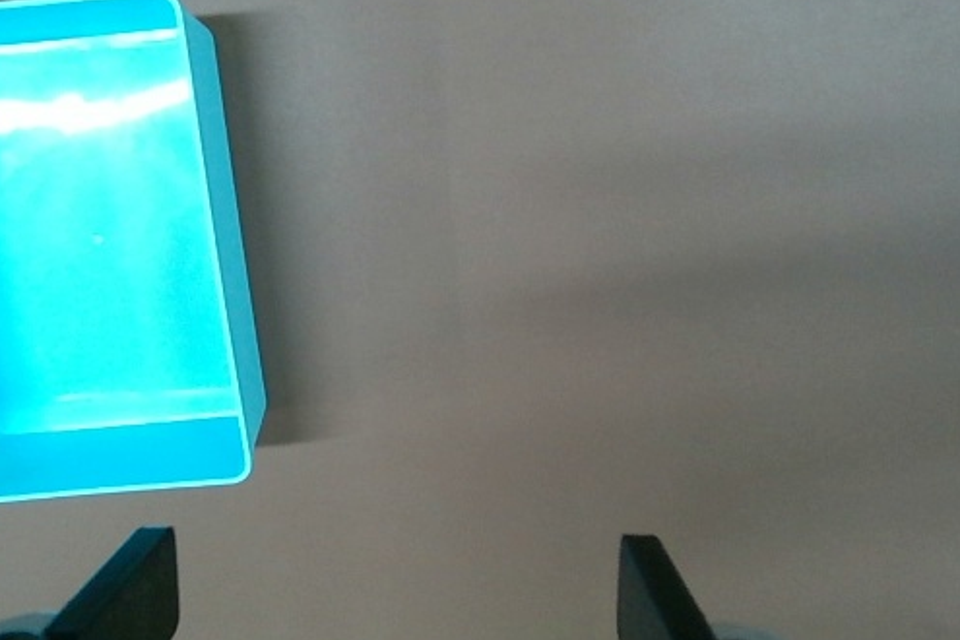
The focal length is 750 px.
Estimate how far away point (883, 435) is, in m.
0.625
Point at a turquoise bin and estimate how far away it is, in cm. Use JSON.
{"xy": [28, 173], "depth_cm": 56.1}
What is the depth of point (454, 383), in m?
0.606
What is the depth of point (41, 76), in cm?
54.5
